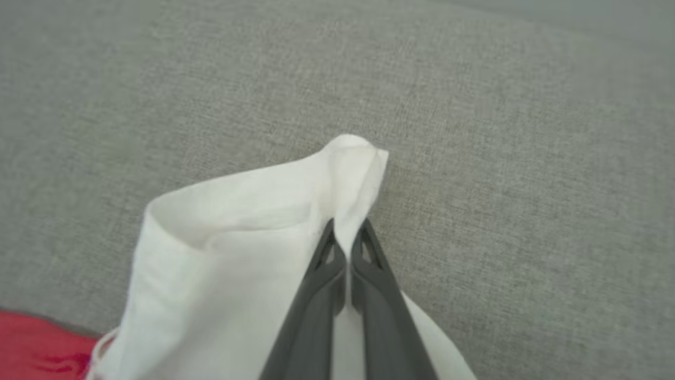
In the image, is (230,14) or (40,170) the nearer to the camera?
(40,170)

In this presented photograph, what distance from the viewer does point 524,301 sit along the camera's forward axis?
0.418ft

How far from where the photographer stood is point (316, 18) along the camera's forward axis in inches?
7.00

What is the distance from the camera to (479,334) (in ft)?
0.406

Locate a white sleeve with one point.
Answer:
(239,238)

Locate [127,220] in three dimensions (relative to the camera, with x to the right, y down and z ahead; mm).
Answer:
(-98, 14, 138)

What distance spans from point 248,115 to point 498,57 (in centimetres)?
13.9

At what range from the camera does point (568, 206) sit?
140 mm

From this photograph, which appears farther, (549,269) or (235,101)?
(235,101)

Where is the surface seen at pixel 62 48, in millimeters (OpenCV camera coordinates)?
(-162, -83, 172)

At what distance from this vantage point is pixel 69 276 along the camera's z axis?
0.428 feet

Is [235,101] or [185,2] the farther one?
[185,2]

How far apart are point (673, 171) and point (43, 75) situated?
34.3 centimetres

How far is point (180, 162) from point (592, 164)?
20.3 cm

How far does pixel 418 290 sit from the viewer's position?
5.07 inches

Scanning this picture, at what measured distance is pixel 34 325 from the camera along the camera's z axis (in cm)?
12.4

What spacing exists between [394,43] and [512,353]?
163 millimetres

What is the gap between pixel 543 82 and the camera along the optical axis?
16.2 cm
